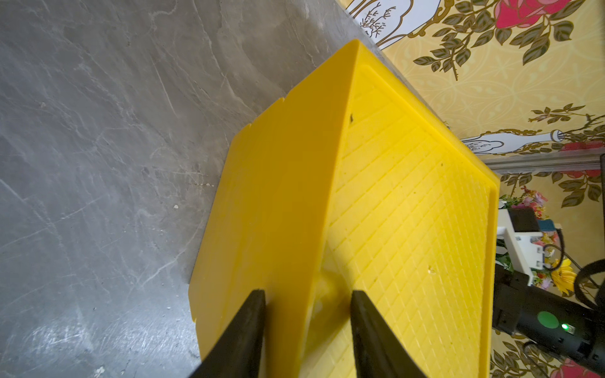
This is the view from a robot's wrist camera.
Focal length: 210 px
How far must the jaws travel forward to reach the level of the box at 409,213? Answer in a sentence.
Answer: It's 0.041m.
If I wanted my jaws lined up with the box at 409,213, how far would I slide sideways? Tell me briefly.
Answer: Approximately 0.062m to the right.
